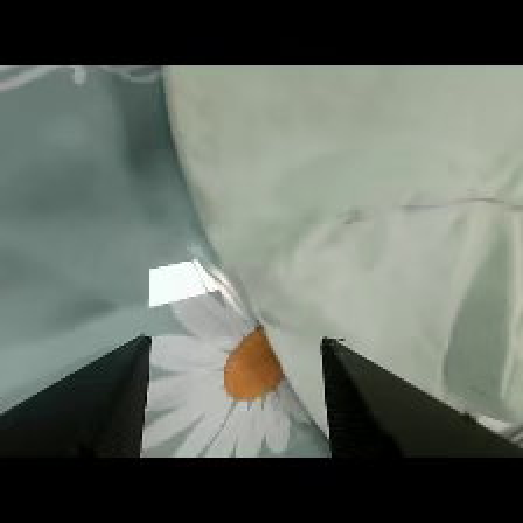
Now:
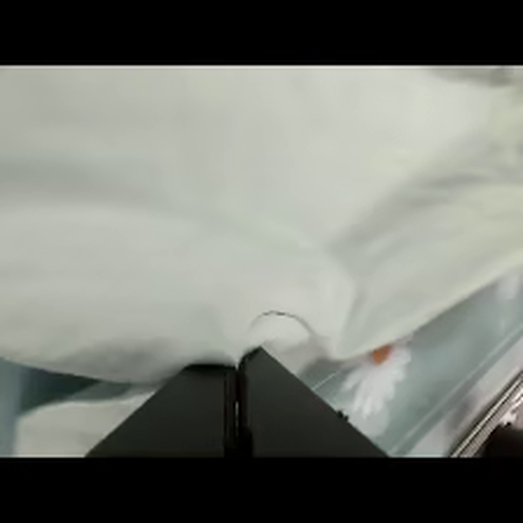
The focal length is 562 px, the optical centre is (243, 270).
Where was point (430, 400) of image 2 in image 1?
out of view
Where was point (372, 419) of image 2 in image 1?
out of view
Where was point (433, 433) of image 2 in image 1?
out of view
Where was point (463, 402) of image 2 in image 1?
out of view
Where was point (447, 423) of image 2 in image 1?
out of view
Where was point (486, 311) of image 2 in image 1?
out of view
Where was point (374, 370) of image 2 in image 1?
out of view
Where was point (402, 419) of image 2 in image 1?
out of view
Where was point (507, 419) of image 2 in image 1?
out of view
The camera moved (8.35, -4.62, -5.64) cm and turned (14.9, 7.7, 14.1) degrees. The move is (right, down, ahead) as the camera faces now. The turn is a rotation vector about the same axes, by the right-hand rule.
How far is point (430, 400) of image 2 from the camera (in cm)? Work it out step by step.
Same point in image 1: out of view, so can't triangulate
Depth ≈ 58.0 cm
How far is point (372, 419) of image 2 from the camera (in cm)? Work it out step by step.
Same point in image 1: out of view, so can't triangulate
Depth ≈ 49.2 cm
